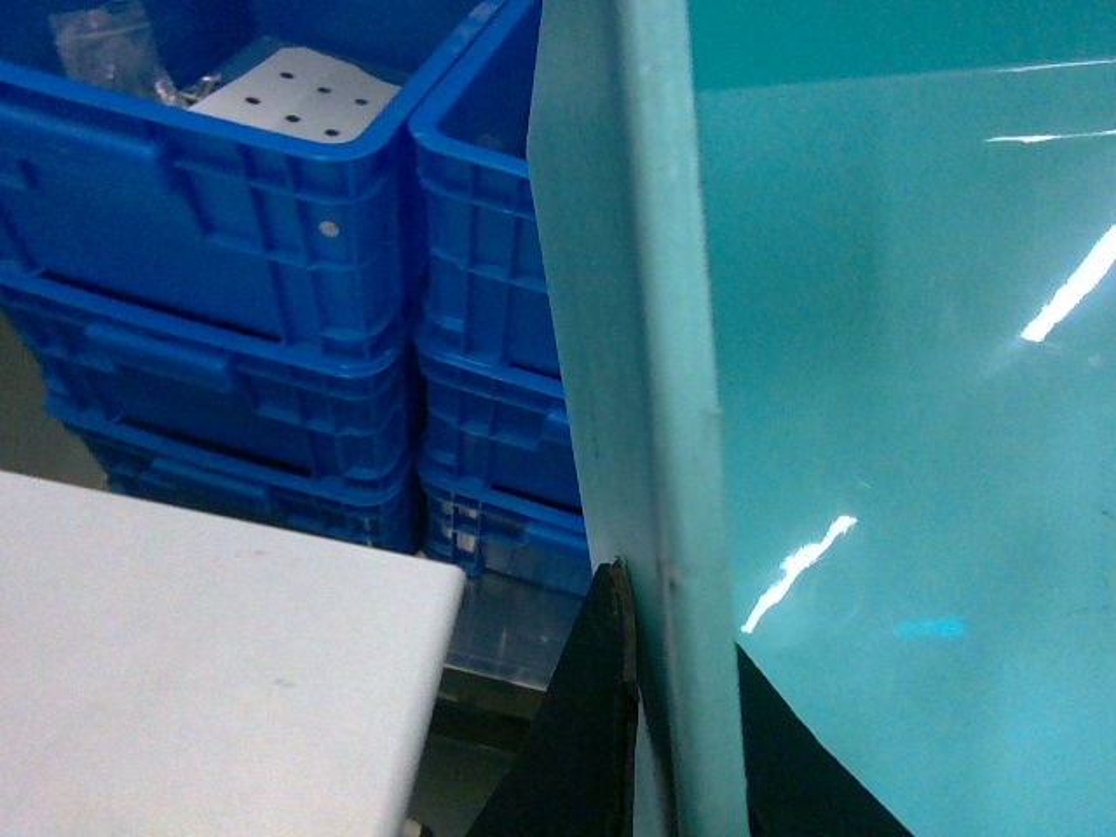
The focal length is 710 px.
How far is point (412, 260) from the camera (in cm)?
45.3
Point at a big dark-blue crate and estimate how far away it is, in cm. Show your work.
Position in the image: (485, 297)
Endpoints: (474, 46), (490, 361)
Size in the image = sqrt((490 - 474)^2 + (361 - 46)^2) = 315 px
Real size: about 20.3 cm
Distance = focal length * real size / size in the image = 710 * 20.3 / 315 = 45.8 cm
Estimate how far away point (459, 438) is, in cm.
55.6
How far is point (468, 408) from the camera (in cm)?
52.6
